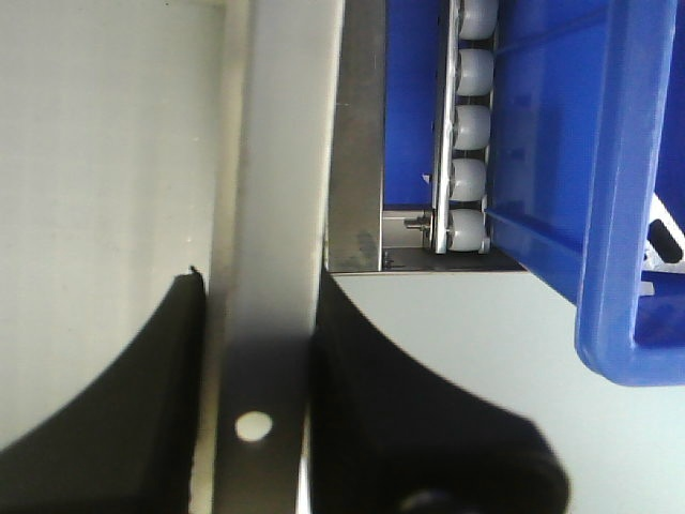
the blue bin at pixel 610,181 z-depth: 17 centimeters
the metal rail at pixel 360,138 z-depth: 31 centimeters
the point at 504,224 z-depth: 33 centimeters
